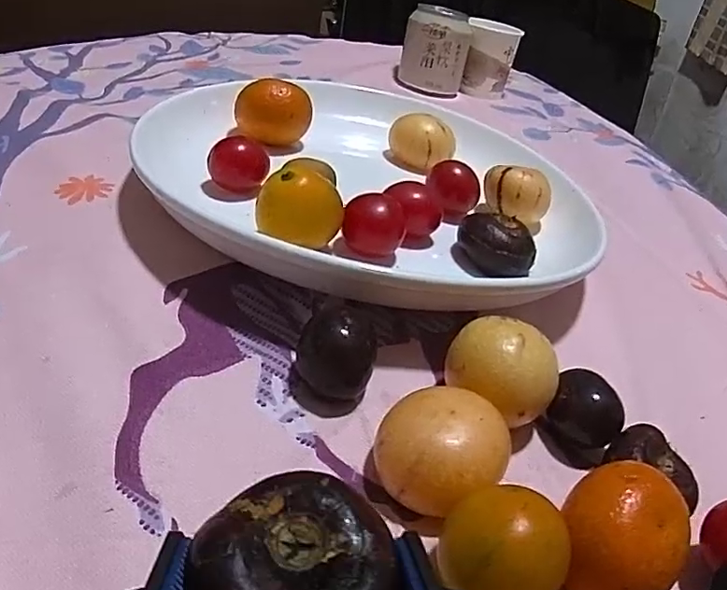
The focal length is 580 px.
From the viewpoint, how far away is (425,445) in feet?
0.528

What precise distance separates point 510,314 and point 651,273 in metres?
0.146

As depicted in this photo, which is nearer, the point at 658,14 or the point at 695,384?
the point at 695,384

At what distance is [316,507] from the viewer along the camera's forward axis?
0.354 ft

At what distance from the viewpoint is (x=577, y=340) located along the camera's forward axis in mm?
266

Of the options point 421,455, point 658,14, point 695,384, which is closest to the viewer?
point 421,455

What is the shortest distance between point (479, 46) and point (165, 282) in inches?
18.68

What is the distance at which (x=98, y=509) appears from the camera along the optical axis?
14.3cm

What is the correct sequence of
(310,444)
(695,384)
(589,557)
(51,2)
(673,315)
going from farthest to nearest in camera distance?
1. (51,2)
2. (673,315)
3. (695,384)
4. (310,444)
5. (589,557)

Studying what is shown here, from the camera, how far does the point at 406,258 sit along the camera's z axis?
27.3 cm

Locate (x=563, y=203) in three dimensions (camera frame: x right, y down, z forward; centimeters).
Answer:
(12.3, -6.0, 33.7)

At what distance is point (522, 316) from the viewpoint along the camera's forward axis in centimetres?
27.1

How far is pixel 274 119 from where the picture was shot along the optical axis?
332 mm

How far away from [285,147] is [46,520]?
0.899 feet

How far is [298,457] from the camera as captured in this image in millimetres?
178

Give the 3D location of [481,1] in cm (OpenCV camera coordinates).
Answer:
(31.8, -76.5, 132.4)

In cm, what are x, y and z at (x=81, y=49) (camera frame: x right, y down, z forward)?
(-28.6, -27.9, 52.6)

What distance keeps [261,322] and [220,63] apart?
39.9 centimetres

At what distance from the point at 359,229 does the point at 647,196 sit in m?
0.330

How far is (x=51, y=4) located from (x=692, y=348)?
136.0 centimetres

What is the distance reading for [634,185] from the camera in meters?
0.473

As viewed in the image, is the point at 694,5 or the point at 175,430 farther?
the point at 694,5

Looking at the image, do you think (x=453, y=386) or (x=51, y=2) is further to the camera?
(x=51, y=2)
